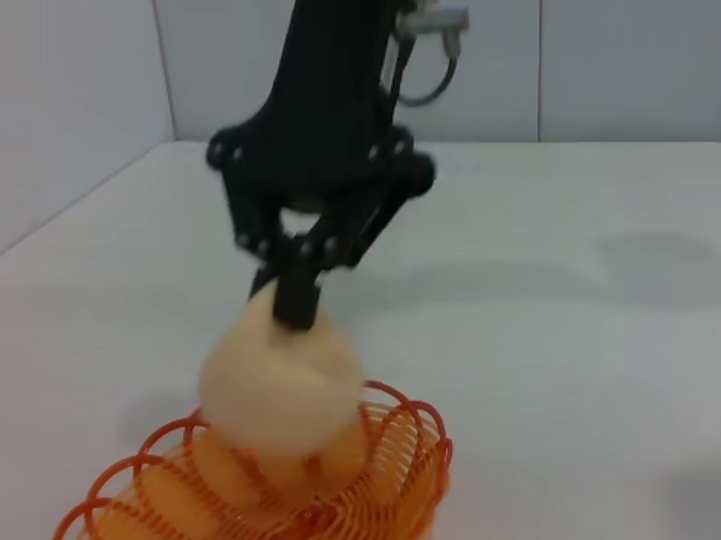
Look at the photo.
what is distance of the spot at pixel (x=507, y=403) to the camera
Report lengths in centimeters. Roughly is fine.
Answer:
51 cm.
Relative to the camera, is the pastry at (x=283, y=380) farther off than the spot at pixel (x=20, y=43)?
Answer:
No.
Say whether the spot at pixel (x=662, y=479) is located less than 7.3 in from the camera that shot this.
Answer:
No.
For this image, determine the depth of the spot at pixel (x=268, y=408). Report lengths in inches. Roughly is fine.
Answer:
14 in.
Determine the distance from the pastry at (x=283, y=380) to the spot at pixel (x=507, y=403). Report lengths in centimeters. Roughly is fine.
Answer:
19 cm.
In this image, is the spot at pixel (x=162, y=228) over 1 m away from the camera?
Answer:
No.
